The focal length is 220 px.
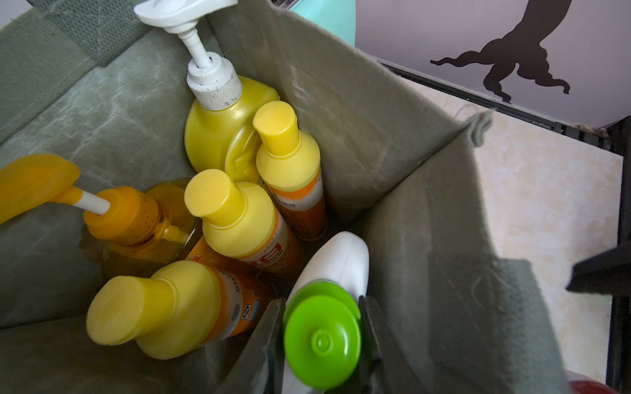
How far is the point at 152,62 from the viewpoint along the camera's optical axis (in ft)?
0.50

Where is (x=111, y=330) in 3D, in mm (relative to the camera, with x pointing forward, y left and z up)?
(101, 95, -61)

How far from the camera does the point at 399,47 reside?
1.737 feet

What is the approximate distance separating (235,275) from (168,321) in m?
0.08

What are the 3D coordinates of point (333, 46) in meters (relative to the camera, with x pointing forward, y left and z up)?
(0.115, -0.008, 0.070)

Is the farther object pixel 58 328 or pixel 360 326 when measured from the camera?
pixel 58 328

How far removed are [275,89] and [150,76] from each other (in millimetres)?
89

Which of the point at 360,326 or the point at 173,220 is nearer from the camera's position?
the point at 360,326

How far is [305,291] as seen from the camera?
81 millimetres

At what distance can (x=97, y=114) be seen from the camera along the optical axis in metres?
0.14

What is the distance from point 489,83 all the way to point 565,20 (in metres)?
0.14

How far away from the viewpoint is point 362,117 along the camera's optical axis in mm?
135

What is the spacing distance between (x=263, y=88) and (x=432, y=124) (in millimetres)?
141

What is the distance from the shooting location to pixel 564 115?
45.4 centimetres

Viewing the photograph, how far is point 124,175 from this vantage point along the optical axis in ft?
0.55

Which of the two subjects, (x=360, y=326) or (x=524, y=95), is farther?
(x=524, y=95)

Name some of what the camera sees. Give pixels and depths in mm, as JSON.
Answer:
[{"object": "big yellow pump bottle", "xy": [219, 133], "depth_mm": 181}, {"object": "white green-capped bottle", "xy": [338, 259], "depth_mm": 114}, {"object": "orange pump bottle", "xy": [132, 218], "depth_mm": 142}]

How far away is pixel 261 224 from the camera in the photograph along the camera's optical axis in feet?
0.52
